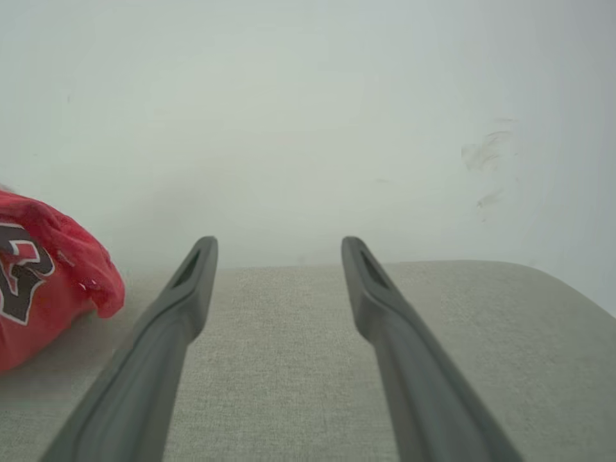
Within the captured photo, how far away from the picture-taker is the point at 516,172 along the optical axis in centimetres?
60.5

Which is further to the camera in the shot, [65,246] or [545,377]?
[545,377]

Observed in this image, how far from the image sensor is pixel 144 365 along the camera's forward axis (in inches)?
2.52

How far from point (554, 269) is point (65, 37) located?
1.03m

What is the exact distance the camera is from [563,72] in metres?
0.54

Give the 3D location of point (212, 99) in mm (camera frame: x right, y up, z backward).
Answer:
(-167, 229, -525)

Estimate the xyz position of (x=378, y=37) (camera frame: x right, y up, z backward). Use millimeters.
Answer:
(111, 309, -504)

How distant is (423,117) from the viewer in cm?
55.7

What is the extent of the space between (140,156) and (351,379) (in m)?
0.53

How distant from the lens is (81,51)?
1.580ft

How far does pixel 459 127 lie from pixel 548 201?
24.0cm

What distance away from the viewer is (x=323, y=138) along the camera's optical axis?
56.2cm

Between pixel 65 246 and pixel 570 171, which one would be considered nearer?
pixel 65 246

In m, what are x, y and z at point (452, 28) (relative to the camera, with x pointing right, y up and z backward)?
(0.227, 0.320, -0.505)

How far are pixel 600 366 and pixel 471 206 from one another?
0.39 meters

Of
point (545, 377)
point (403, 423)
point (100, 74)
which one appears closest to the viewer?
point (403, 423)

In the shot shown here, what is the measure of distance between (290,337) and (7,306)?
0.23m

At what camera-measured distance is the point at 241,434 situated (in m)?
0.21

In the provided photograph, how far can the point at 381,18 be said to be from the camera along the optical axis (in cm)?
49.4

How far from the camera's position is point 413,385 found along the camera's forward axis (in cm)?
6.5

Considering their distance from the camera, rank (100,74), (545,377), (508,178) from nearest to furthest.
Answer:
(545,377)
(100,74)
(508,178)

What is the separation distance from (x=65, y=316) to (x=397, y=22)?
23.28 inches

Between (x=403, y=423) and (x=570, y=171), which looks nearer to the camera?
(x=403, y=423)
